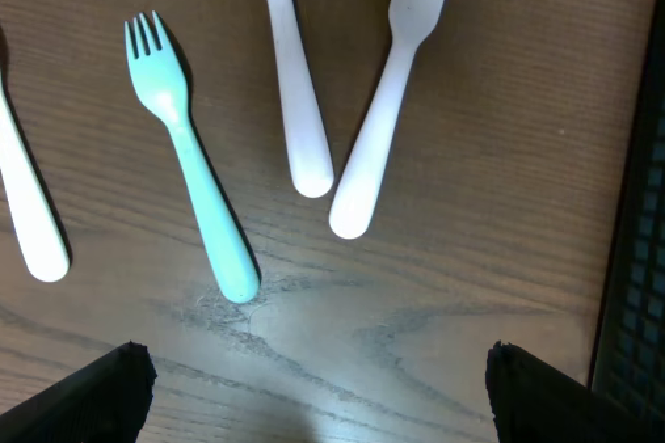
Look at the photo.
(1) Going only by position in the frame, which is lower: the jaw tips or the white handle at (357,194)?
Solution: the jaw tips
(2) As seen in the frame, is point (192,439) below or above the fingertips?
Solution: below
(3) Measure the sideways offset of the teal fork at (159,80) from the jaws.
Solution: 78mm to the left
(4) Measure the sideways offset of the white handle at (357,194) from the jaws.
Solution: 23mm to the right
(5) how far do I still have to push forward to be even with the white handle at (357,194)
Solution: approx. 138mm
